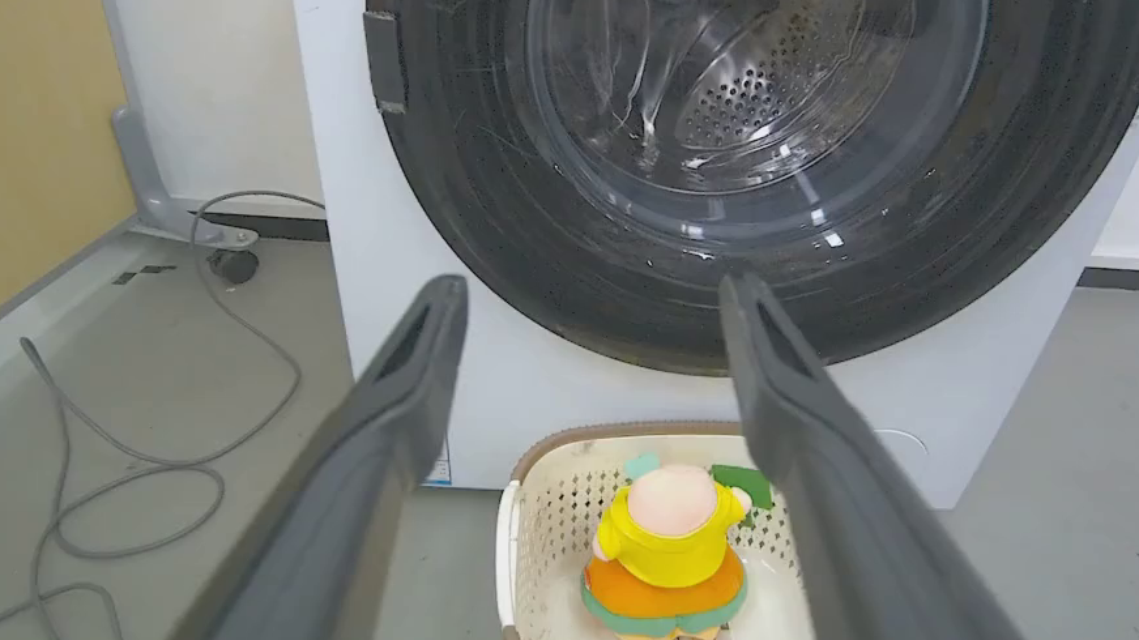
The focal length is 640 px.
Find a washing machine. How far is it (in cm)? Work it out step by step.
Location: (772, 38)
Opposite edges: (318, 154), (1137, 154)
Apparent size = 1137 - 318 = 819 px
Physical size ≈ 61.3 cm
Depth = focal length × physical size / apparent size = 640 × 61.3 / 819 = 47.9 cm
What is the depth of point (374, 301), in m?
0.545
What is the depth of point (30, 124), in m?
0.820
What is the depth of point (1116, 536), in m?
0.695
